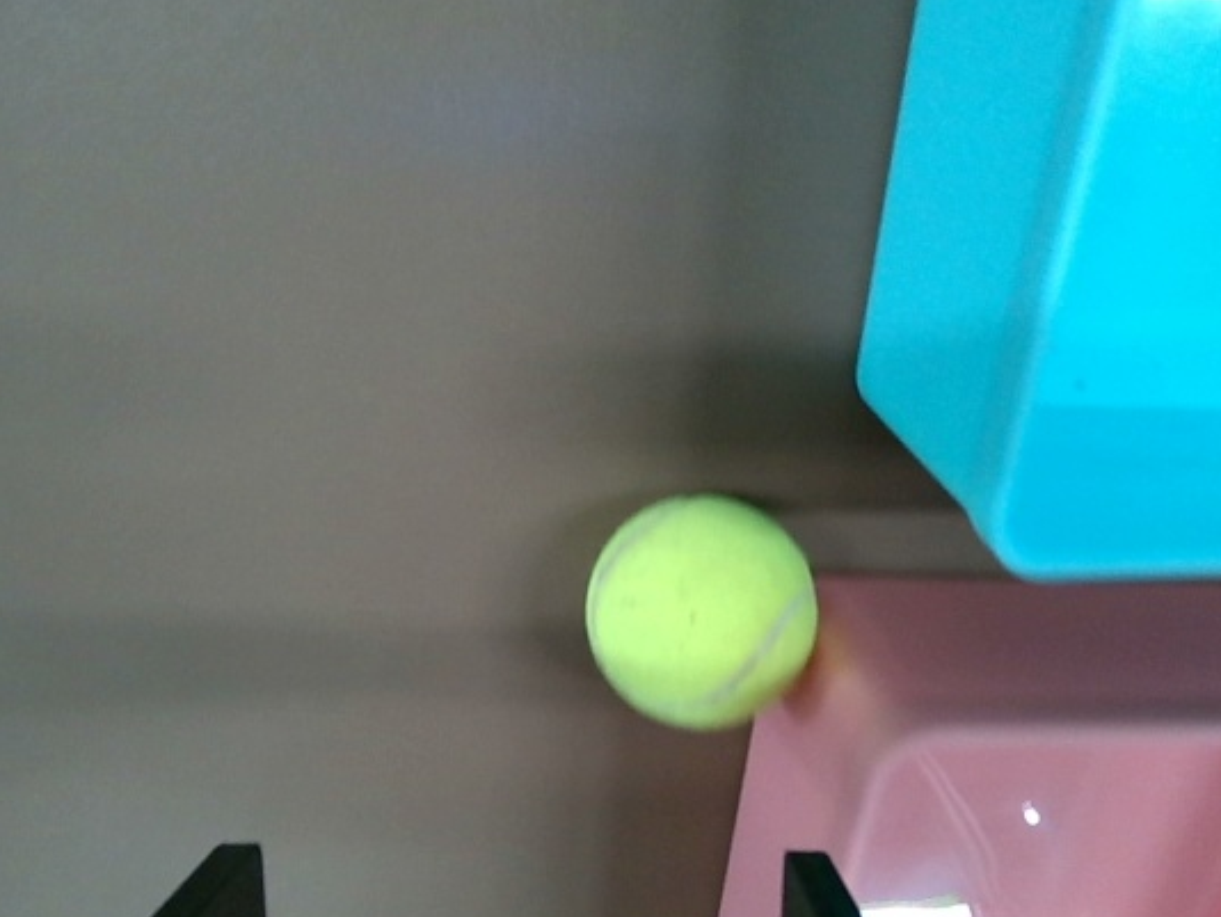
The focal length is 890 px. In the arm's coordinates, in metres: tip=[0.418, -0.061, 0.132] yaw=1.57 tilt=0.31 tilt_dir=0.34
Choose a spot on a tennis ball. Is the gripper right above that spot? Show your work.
Tennis ball: at (703, 600)
Going straight down, the gripper lands at: (506, 570)
Gap right in the image ≈ 0.054 m
Gap up in the image ≈ 0.007 m (measured in the arm's xy plane; from this camera angle, the point appears below the landing spot)
Image right, in the arm's axes = (cos(yaw), sin(yaw)) = (cos(1.57), sin(1.57)) = (0.001, 1.000)
Image up, in the arm's axes = (-sin(yaw), cos(yaw)) = (-1.000, 0.001)
Move = gap right × image right + gap up × image up = 0.054 × (0.001, 1.000) + 0.007 × (-1.000, 0.001) = (-0.007, 0.054) m
Target = tip + move = (0.418, -0.061) + (-0.007, 0.054) = (0.411, -0.007) m
Distance to move = √((-0.007)² + 0.054²) = 0.054 m
Lined up (within 0.02 m)? 0.054 ≥ 0.02, so no
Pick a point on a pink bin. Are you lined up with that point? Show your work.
Pink bin: at (1052, 783)
Going straight down, the gripper lands at: (506, 570)
Gap right in the image ≈ 0.212 m
Gap up in the image ≈ -0.106 m
Image right, in the arm's axes = (cos(yaw), sin(yaw)) = (cos(1.57), sin(1.57)) = (0.001, 1.000)
Image up, in the arm's axes = (-sin(yaw), cos(yaw)) = (-1.000, 0.001)
Move = gap right × image right + gap up × image up = 0.212 × (0.001, 1.000) + (-0.106) × (-1.000, 0.001) = (0.106, 0.212) m
Target = tip + move = (0.418, -0.061) + (0.106, 0.212) = (0.524, 0.151) m
Distance to move = √(0.106² + 0.212²) = 0.237 m
Lined up (within 0.02 m)? 0.237 ≥ 0.02, so no
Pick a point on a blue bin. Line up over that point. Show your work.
Blue bin: at (1089, 337)
Going straight down, the gripper lands at: (506, 570)
Gap right in the image ≈ 0.188 m
Gap up in the image ≈ 0.069 m
Image right, in the arm's axes = (cos(yaw), sin(yaw)) = (cos(1.57), sin(1.57)) = (0.001, 1.000)
Image up, in the arm's axes = (-sin(yaw), cos(yaw)) = (-1.000, 0.001)
Move = gap right × image right + gap up × image up = 0.188 × (0.001, 1.000) + 0.069 × (-1.000, 0.001) = (-0.069, 0.188) m
Target = tip + move = (0.418, -0.061) + (-0.069, 0.188) = (0.349, 0.127) m
Distance to move = √((-0.069)² + 0.188²) = 0.200 m
Lined up to begin with (within 0.02 m)? 0.200 ≥ 0.02, so no
